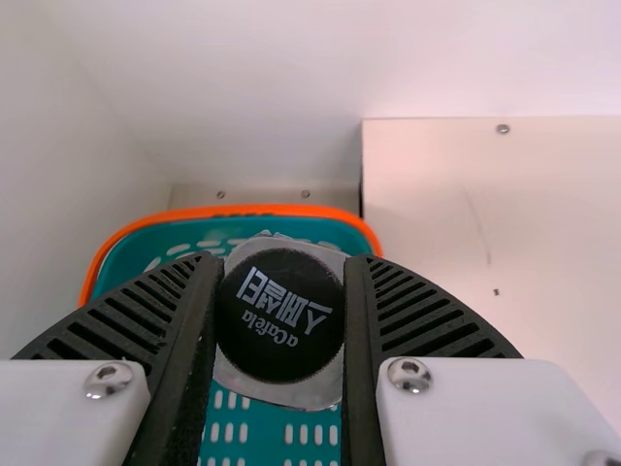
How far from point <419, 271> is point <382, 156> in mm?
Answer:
approximately 149 mm
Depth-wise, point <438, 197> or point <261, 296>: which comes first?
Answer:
point <261, 296>
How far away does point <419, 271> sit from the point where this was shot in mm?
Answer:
approximately 392 mm
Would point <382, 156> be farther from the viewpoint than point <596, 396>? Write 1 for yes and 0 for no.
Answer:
1
